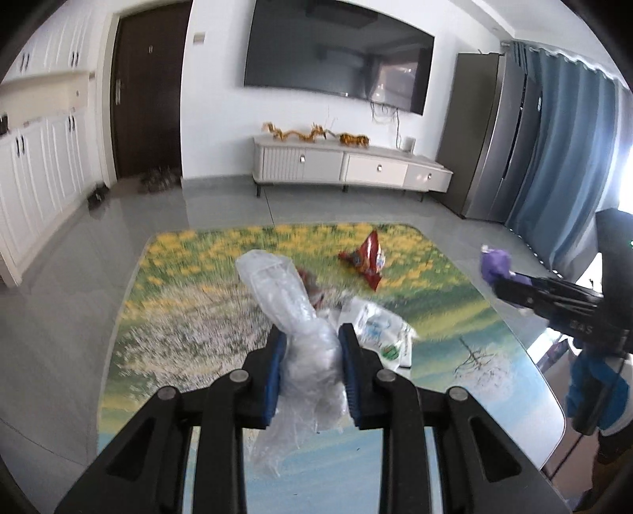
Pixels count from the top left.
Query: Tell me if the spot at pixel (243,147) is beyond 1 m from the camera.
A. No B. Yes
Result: B
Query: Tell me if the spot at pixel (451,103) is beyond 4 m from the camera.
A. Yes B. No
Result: B
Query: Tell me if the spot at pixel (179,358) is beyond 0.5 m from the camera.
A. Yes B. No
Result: B
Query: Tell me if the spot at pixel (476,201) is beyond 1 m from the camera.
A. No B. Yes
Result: B
